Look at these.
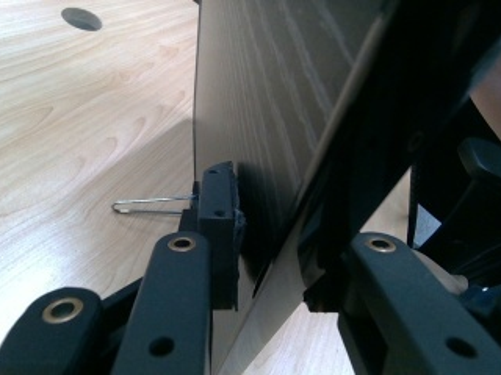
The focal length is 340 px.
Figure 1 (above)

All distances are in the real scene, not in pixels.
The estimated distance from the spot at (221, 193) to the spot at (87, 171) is 237 mm.
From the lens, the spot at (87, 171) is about 290 mm away.
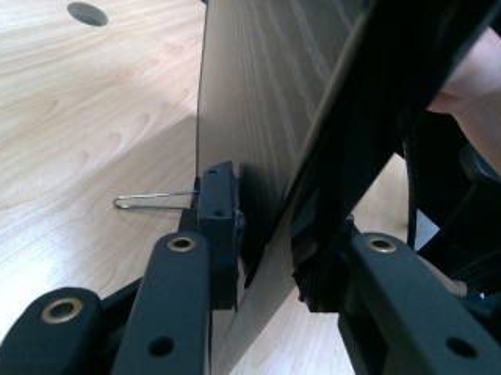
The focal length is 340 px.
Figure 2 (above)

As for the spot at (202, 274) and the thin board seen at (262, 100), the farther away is the thin board seen at (262, 100).
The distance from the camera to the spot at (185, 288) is 63 mm.
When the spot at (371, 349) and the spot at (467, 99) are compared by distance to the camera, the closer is the spot at (371, 349).
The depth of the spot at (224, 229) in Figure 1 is 86 mm.
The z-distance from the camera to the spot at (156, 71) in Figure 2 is 418 mm.
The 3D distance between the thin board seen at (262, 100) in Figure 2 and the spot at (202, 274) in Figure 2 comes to 52 mm.
